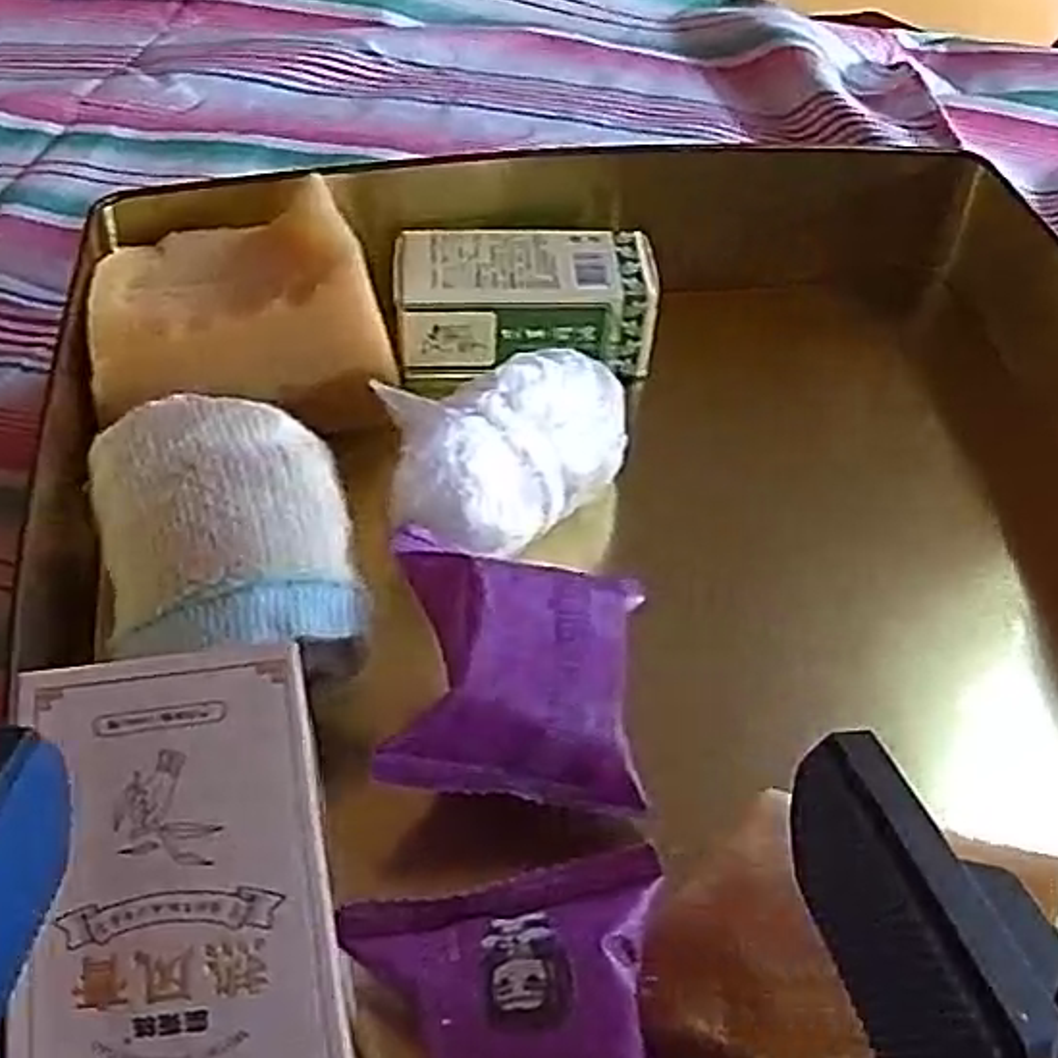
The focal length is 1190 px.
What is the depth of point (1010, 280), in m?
0.33
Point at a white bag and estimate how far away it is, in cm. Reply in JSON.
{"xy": [511, 434], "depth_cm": 27.1}
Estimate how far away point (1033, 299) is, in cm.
32.0
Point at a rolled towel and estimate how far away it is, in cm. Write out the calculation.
Location: (224, 523)
Edges: (97, 536), (351, 536)
Apparent size = 351 - 97 = 254 px
Actual size ~ 5.5 cm
Depth = focal length * actual size / apparent size = 1190 * 5.5 / 254 = 25.8 cm
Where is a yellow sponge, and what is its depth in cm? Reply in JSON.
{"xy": [230, 309], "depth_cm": 29.1}
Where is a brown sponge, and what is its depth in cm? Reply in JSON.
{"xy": [762, 981], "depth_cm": 17.4}
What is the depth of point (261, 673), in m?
0.20
